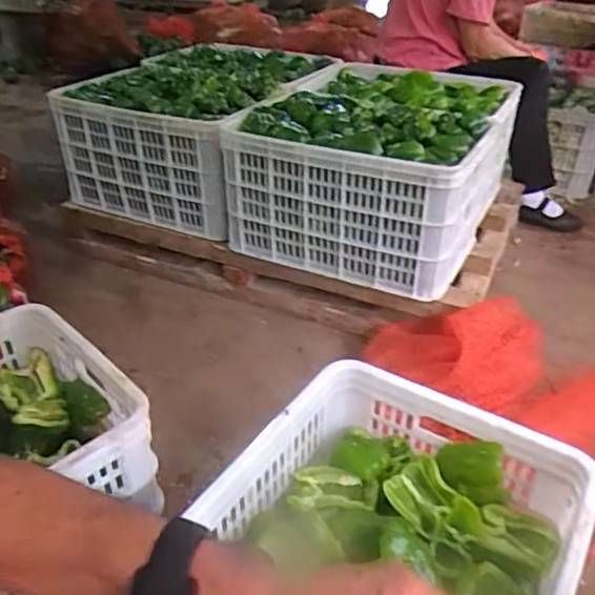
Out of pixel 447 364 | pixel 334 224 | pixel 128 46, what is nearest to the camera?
pixel 447 364

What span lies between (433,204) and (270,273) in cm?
40.1

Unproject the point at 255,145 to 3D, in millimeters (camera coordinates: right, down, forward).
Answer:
(-78, -285, 1133)

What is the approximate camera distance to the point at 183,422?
1109 millimetres

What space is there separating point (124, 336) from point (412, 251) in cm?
64.0

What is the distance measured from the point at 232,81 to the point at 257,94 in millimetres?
59

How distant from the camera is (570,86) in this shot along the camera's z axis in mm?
1942

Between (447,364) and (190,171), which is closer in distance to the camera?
(447,364)

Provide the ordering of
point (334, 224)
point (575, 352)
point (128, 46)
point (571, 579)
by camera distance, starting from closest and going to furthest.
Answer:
point (571, 579), point (334, 224), point (575, 352), point (128, 46)

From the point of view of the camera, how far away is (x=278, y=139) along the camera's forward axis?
1.116 metres

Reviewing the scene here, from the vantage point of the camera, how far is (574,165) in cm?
186.8

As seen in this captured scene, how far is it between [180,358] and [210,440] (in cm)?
23.1

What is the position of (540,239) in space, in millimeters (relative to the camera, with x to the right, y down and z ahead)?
(677, -162, 1682)

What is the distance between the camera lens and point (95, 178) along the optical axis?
1.381m

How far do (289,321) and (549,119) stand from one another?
1055mm

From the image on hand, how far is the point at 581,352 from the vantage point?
129.7cm

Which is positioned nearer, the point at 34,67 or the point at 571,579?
the point at 571,579

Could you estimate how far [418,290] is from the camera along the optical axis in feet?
3.855

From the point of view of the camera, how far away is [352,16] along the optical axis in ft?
7.158

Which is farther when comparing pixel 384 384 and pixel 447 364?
pixel 447 364

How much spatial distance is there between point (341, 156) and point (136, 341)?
1.944 ft

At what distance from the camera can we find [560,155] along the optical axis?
6.015 feet

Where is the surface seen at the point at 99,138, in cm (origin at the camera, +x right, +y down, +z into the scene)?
(-42.7, -34.3, 130.2)
